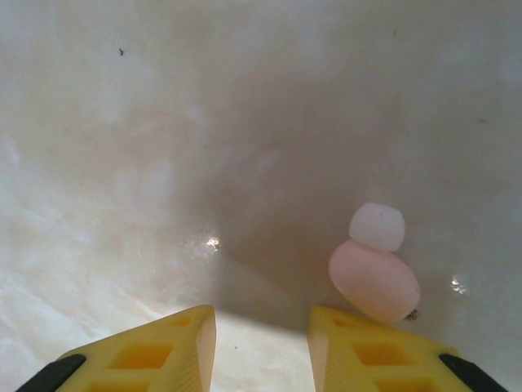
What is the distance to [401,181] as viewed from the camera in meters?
0.074

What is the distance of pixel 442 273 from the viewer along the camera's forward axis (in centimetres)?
7.8

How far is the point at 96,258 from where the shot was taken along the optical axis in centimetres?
10.9

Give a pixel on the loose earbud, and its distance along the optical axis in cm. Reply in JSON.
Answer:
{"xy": [374, 280], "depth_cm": 8.3}

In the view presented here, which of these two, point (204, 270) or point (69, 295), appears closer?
point (204, 270)

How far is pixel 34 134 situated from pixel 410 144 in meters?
0.110

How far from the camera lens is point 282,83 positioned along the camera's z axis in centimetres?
7.5

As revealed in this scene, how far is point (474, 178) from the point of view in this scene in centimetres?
7.0

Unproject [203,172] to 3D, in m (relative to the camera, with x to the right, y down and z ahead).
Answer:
(-0.016, -0.007, 0.088)

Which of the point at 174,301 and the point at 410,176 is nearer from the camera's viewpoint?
the point at 410,176

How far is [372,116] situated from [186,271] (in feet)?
0.227

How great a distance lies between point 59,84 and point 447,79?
101 millimetres

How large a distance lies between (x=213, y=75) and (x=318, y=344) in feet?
0.238

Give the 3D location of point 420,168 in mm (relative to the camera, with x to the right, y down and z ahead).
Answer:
(36, -7, 72)

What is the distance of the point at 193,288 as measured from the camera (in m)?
0.101

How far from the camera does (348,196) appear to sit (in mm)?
79

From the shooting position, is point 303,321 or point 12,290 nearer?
point 303,321

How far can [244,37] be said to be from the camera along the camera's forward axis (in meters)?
0.075
